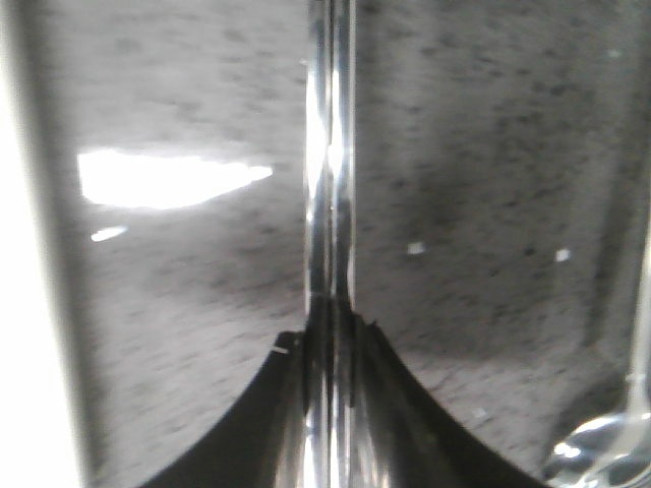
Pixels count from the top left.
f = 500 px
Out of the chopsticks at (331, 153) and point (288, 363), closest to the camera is point (288, 363).
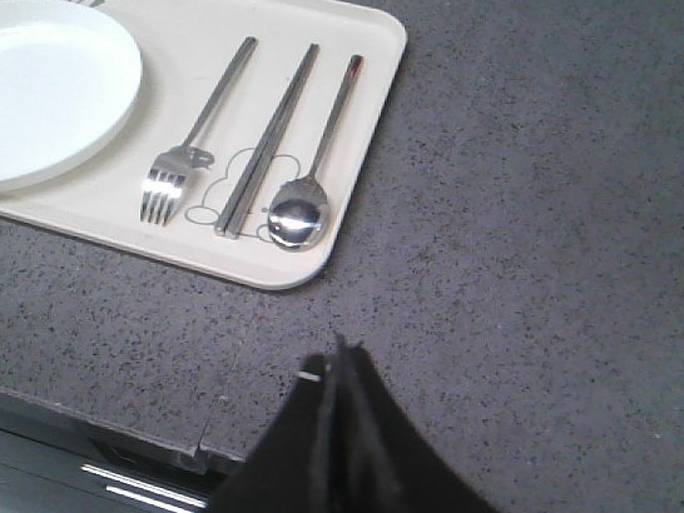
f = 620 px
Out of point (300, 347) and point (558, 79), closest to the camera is point (300, 347).
